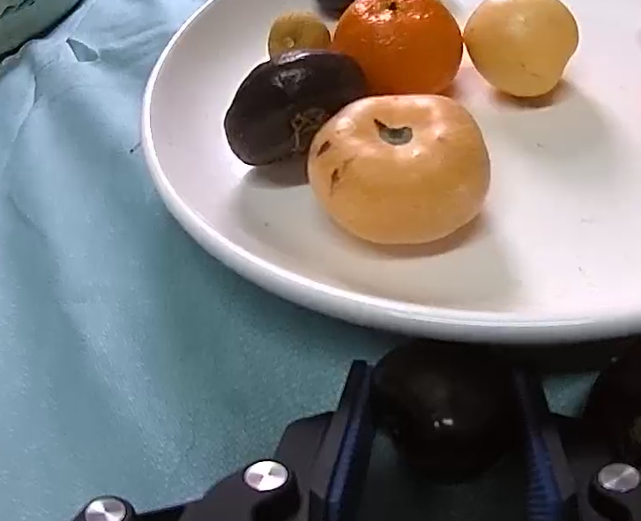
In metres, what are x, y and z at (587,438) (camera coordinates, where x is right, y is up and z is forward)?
(0.047, -0.033, 0.086)

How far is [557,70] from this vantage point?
0.157m

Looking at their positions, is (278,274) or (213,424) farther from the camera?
(213,424)

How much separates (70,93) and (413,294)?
223 mm

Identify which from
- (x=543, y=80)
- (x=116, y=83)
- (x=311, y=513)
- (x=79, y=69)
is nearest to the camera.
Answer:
(x=311, y=513)

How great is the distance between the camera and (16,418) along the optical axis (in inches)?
5.71

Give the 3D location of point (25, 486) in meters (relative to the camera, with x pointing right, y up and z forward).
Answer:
(-0.089, -0.064, 0.131)

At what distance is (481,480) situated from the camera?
0.355 ft

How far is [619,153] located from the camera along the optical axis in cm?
14.8

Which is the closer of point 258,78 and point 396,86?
point 258,78

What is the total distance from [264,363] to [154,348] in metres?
0.035

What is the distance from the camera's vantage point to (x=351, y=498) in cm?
8.8

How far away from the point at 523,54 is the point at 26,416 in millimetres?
192

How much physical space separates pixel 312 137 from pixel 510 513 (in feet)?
0.351

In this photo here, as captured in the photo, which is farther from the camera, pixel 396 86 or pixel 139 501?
pixel 396 86

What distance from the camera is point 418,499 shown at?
4.32 inches

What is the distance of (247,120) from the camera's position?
5.72 inches

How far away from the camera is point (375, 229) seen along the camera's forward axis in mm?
129

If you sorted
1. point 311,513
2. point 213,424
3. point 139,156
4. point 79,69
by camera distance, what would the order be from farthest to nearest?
point 79,69 > point 139,156 > point 213,424 > point 311,513

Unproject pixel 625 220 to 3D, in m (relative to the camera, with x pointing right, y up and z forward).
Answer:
(0.084, 0.011, 0.132)

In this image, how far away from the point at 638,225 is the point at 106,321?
0.525ft

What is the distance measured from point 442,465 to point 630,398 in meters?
0.040

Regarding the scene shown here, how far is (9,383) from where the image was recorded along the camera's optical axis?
0.154 meters
